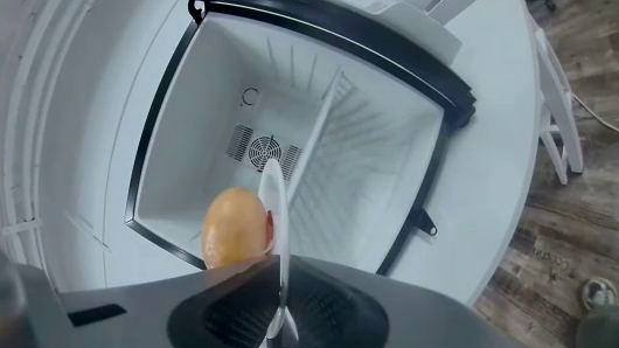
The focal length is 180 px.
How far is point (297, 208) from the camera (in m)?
0.45
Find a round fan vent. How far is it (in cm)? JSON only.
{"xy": [264, 148], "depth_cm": 44.1}
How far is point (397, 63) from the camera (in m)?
0.20
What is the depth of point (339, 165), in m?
0.44
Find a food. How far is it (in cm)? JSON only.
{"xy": [238, 228], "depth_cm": 13.7}
